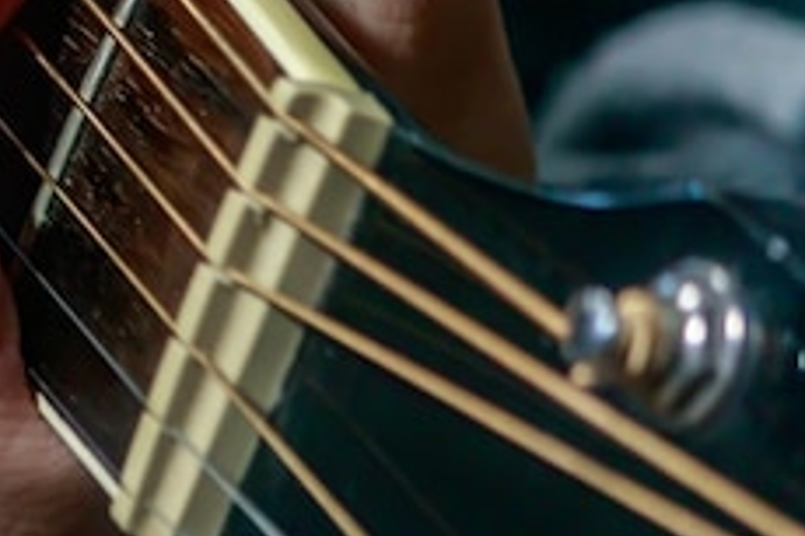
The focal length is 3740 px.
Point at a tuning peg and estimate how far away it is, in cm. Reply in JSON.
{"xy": [666, 341], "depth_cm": 36.2}
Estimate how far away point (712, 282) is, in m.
0.362
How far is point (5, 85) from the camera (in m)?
0.432
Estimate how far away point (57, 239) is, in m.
0.421
